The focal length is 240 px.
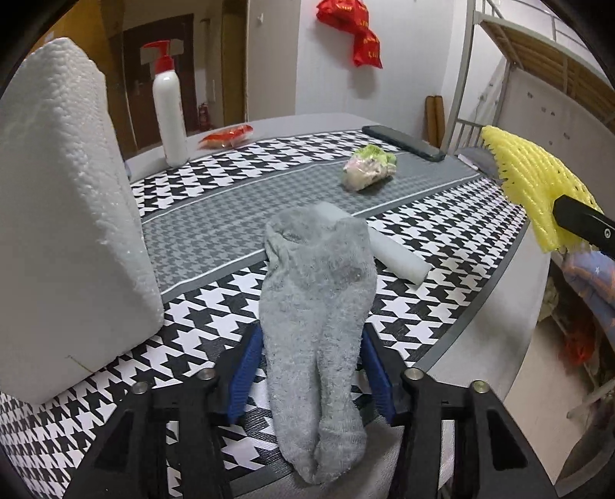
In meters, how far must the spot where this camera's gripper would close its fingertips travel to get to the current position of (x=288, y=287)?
0.03

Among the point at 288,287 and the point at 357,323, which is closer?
the point at 357,323

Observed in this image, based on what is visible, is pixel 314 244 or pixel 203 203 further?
pixel 203 203

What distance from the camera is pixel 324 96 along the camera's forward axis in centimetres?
117.1

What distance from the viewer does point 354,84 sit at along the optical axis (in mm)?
1191

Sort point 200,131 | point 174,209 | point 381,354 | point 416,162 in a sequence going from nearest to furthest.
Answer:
1. point 381,354
2. point 174,209
3. point 416,162
4. point 200,131

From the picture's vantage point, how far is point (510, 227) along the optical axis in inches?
9.13

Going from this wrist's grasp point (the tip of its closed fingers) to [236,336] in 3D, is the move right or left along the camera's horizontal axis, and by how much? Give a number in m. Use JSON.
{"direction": "left", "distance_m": 0.041}

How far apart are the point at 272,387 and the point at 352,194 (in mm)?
198

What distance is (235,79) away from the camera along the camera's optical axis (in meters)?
1.88

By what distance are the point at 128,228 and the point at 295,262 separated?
106 millimetres

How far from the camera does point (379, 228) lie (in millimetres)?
200

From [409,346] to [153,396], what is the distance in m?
0.13

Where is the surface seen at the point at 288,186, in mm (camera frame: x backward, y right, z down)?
(-240, -22, -86)

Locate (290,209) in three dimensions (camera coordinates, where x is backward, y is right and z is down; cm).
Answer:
(-18.1, -1.5, -4.5)

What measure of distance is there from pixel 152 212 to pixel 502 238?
1.298 feet

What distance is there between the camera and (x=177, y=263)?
161mm

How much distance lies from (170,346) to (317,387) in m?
0.09

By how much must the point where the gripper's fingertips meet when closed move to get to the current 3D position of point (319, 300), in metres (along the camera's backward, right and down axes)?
(-0.005, 0.006, -0.015)

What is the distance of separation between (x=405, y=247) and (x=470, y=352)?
9.2 cm

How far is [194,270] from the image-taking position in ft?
0.52

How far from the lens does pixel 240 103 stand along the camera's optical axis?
210.2 centimetres

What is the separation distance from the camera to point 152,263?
0.522 feet

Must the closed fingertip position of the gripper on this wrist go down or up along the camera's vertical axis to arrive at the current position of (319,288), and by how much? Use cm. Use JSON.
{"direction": "up", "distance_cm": 2.3}

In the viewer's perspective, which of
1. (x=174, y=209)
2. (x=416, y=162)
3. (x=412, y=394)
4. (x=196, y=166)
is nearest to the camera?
(x=412, y=394)

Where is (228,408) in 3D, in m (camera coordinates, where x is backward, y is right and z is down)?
(-0.065, -0.027, 0.046)

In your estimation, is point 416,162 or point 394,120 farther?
point 394,120
